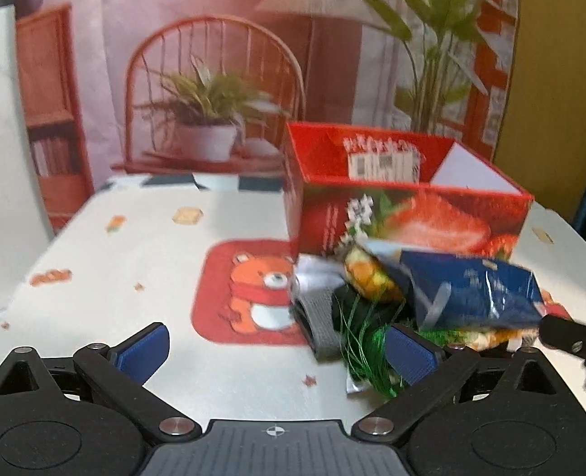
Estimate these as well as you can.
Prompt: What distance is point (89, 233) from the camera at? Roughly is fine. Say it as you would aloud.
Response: forty-five centimetres

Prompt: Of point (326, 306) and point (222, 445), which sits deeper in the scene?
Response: point (326, 306)

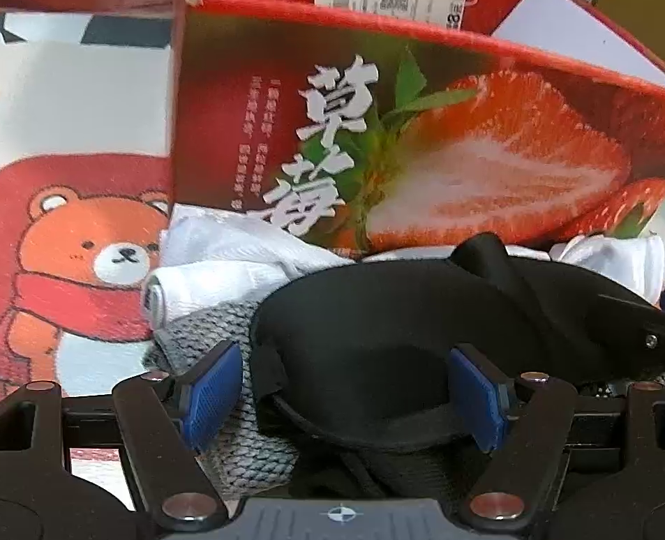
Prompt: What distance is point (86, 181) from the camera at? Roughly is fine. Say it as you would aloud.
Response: twenty-five centimetres

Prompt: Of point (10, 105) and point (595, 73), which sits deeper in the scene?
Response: point (10, 105)

